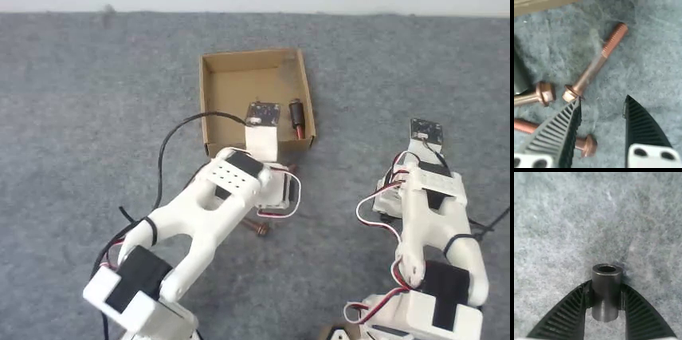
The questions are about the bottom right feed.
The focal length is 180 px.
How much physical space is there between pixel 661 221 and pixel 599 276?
5.2 cm

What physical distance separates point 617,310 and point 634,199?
7.2 cm

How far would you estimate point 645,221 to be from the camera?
0.359 ft

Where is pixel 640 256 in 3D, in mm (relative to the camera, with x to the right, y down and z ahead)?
(29, 0, 117)

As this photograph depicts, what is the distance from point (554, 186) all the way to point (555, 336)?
0.083 m

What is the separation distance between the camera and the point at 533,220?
0.386ft

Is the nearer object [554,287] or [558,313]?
[558,313]

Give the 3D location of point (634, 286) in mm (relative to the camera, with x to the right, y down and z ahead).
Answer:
(26, 22, 124)

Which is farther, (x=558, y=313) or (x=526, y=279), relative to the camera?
(x=526, y=279)

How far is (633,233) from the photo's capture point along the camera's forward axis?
11.2cm

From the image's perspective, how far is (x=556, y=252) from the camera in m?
0.123

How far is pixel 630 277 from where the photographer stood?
122 millimetres

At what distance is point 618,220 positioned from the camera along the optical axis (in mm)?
111

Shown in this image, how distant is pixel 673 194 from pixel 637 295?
64mm

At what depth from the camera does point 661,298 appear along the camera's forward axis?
0.124m

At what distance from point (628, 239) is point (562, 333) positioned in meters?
0.067

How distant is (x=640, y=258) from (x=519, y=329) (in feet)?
0.366

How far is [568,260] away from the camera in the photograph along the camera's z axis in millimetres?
124

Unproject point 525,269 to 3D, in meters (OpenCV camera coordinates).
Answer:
(-0.051, 0.009, 0.130)

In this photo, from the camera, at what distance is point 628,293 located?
0.359 ft
